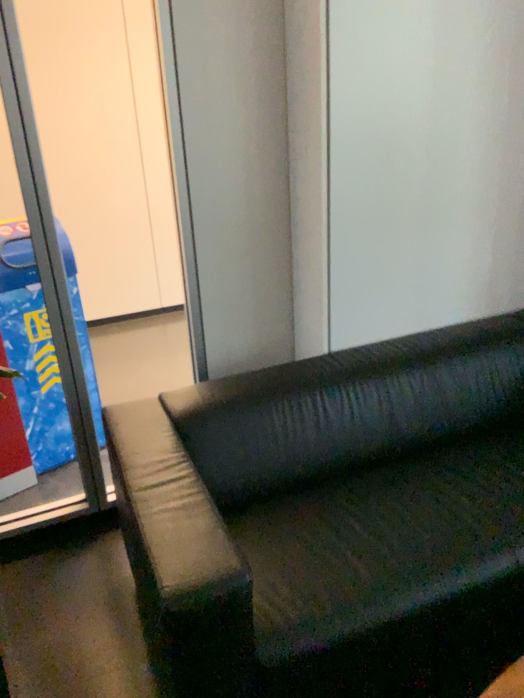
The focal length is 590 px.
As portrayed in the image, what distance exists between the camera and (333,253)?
198 cm

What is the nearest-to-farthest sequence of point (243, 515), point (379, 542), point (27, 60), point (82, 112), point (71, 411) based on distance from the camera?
1. point (379, 542)
2. point (243, 515)
3. point (71, 411)
4. point (27, 60)
5. point (82, 112)

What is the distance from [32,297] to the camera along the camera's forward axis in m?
2.37

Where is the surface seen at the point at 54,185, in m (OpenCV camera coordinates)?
(-1.35, -1.02, 3.83)

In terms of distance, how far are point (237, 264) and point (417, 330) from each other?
0.72 metres

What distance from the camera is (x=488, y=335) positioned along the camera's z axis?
2.23 m

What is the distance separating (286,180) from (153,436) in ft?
3.40

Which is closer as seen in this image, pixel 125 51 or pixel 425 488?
pixel 425 488

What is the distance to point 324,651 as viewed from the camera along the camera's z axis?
4.32 feet

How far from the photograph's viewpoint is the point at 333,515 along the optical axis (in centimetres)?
165

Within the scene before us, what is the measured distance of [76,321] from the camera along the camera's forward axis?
2.00m

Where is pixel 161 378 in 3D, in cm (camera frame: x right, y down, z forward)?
(-60, 22, 349)

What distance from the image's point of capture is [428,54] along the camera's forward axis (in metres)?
1.84

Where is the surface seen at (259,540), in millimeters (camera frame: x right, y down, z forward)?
(-4, 534, 1572)

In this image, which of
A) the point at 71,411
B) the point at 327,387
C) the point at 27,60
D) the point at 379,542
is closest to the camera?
the point at 379,542

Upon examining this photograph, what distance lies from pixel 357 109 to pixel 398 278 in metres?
0.60

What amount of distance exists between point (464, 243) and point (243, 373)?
0.96m

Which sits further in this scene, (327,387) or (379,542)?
(327,387)

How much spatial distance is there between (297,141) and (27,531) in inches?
67.0

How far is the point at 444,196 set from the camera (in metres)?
2.06

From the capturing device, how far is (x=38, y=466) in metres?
2.55

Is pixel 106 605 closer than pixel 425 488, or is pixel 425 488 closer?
pixel 425 488

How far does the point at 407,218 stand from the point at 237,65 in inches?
29.7
